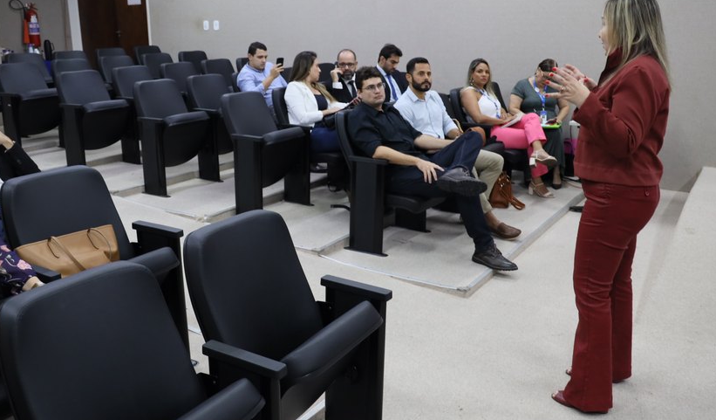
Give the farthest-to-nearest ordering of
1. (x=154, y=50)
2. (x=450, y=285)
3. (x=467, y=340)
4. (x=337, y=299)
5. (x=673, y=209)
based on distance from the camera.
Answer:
(x=154, y=50)
(x=673, y=209)
(x=450, y=285)
(x=467, y=340)
(x=337, y=299)

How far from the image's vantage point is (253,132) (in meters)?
4.60

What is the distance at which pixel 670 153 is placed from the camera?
19.6ft

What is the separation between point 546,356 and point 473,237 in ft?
3.71

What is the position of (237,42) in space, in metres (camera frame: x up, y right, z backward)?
(2.22, -1.60, -8.69)

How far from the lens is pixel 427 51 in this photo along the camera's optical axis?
705 cm

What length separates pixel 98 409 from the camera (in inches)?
52.2

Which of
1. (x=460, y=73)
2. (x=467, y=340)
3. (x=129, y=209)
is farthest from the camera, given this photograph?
(x=460, y=73)

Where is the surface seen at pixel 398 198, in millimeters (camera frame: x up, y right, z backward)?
(65, 239, -3815)

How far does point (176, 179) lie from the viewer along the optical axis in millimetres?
5329

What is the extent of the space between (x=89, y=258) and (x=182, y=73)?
513 centimetres

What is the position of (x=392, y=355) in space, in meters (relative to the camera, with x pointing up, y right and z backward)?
(-0.61, 0.14, -2.68)

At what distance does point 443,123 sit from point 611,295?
8.38 ft

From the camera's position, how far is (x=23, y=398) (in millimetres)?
1211

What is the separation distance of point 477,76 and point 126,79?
3.18 metres

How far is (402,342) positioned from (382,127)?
156cm

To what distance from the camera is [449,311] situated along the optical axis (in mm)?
3161

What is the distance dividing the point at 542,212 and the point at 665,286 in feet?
5.14

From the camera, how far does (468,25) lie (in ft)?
22.2

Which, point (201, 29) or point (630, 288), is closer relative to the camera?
point (630, 288)

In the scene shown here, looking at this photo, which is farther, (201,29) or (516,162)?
(201,29)

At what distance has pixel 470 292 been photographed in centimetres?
340

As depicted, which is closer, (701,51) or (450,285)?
(450,285)
